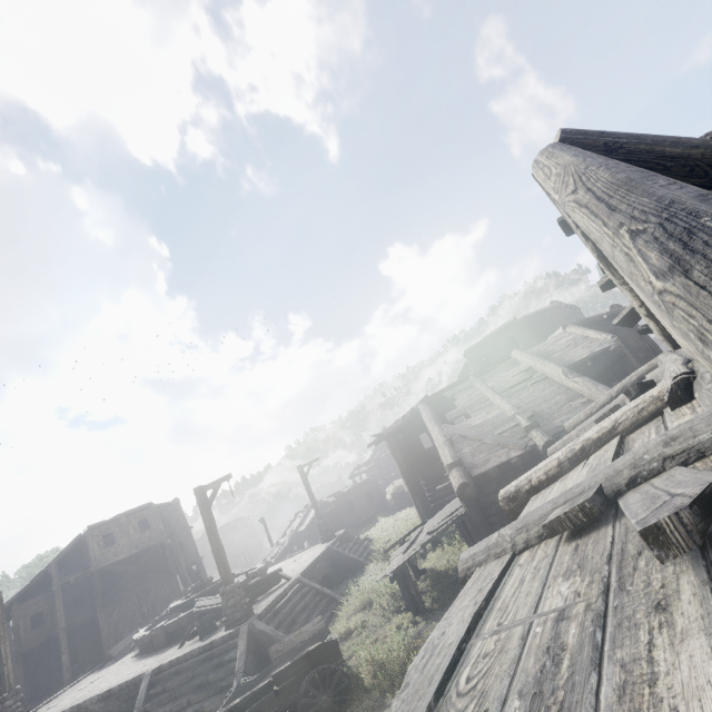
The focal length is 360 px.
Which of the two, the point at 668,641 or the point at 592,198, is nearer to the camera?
the point at 668,641

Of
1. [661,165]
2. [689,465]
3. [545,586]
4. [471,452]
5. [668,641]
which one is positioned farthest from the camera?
[471,452]

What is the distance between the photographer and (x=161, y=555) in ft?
98.2

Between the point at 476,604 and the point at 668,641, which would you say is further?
the point at 476,604

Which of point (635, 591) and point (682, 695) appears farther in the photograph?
point (635, 591)

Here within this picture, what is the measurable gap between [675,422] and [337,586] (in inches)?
694

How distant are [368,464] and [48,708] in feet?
115

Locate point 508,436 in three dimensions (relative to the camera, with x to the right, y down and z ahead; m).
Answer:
(4.62, 2.44, 10.76)

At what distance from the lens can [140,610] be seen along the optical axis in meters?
27.5

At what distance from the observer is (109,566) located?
87.5 feet

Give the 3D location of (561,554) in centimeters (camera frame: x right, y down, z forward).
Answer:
(132, 128, 229)

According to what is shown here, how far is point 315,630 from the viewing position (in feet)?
31.4

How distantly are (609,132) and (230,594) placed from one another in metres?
15.2

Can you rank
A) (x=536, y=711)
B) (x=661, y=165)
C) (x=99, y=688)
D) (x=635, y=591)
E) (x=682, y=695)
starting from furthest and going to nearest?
1. (x=99, y=688)
2. (x=661, y=165)
3. (x=635, y=591)
4. (x=536, y=711)
5. (x=682, y=695)

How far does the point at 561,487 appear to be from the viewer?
3703 millimetres

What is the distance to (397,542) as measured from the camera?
1305 cm

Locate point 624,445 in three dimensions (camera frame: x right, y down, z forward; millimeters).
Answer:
(2714, 905, 3596)

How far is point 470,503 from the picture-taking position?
10.2 metres

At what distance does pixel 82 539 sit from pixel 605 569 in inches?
1463

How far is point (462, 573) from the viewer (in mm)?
3168

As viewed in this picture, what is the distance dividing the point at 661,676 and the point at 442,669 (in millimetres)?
1172

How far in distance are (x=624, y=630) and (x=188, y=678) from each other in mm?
14181

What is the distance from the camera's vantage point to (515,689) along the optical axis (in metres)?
1.46
